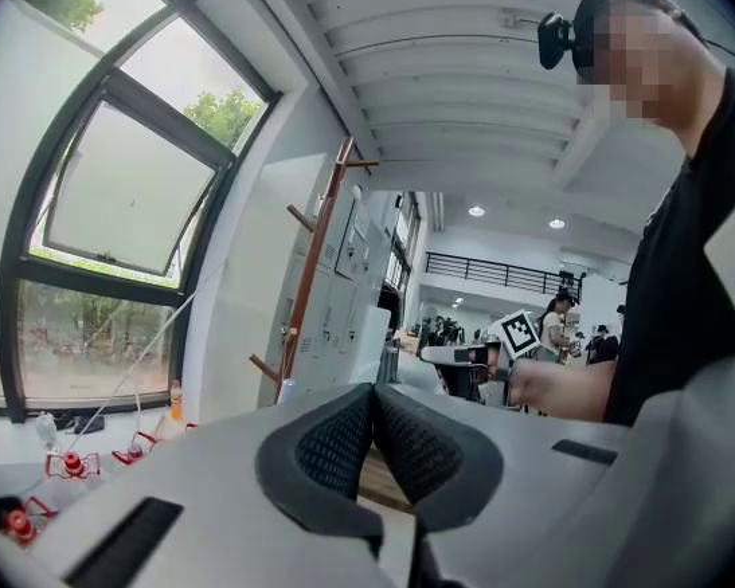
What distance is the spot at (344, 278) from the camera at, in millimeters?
1162
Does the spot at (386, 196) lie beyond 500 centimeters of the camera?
no
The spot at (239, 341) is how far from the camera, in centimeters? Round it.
77
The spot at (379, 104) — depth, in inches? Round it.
55
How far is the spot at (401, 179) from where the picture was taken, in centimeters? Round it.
219
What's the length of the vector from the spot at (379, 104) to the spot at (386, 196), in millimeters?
1437
